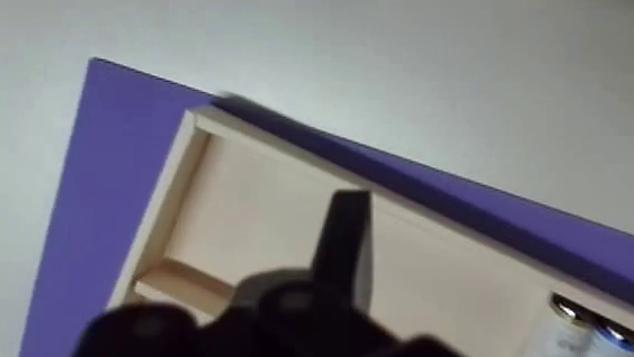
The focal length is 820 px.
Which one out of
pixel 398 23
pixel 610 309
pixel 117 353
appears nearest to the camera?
pixel 117 353

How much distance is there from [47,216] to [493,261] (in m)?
0.225

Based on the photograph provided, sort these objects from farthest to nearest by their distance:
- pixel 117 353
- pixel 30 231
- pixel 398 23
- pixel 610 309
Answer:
pixel 30 231 → pixel 398 23 → pixel 610 309 → pixel 117 353

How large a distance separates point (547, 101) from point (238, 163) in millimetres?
151

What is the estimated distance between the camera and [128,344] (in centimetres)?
10.9

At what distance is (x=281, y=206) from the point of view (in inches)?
16.09

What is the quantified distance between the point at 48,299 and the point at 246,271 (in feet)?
0.345

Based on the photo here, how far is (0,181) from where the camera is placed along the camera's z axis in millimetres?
442

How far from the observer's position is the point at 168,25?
0.407m

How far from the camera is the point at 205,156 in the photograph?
0.412m

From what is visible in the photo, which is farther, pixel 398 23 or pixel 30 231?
pixel 30 231

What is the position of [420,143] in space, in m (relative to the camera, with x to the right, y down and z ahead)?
(0.050, -0.017, 0.393)

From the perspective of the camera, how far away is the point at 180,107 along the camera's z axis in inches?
16.27

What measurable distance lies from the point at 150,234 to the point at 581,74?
0.702 ft

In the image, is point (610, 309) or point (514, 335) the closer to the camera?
point (610, 309)

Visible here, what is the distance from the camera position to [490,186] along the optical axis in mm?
388

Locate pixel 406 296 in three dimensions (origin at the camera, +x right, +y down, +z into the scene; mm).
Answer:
(44, 58, 404)

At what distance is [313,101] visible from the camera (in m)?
0.400

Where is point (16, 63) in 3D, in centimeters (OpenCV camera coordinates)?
(-14.5, -5.7, 42.7)

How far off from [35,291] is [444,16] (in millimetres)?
250

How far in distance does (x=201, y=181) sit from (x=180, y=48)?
6.5 centimetres

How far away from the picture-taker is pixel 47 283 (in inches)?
17.58
